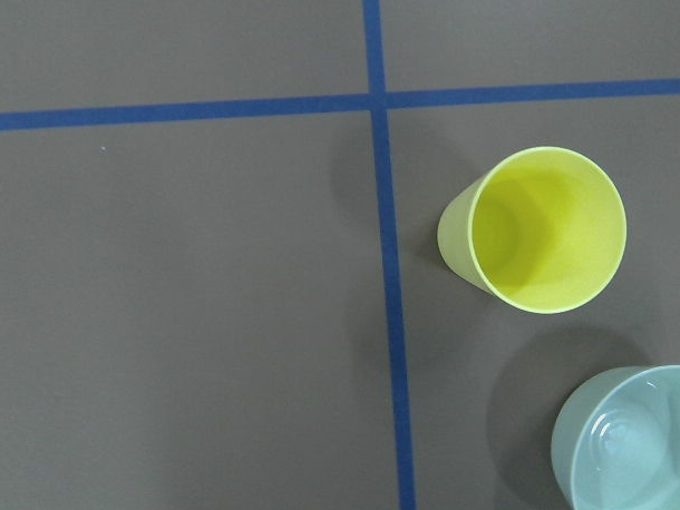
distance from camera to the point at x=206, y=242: 11.8 inches.
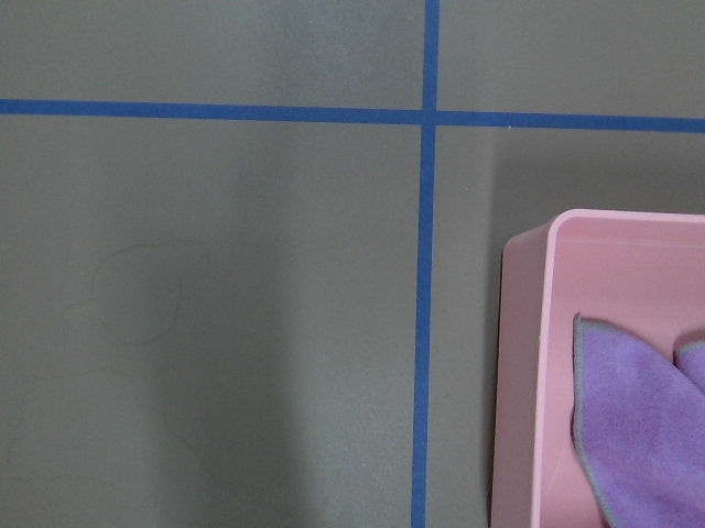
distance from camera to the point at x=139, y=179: 13.7 inches.
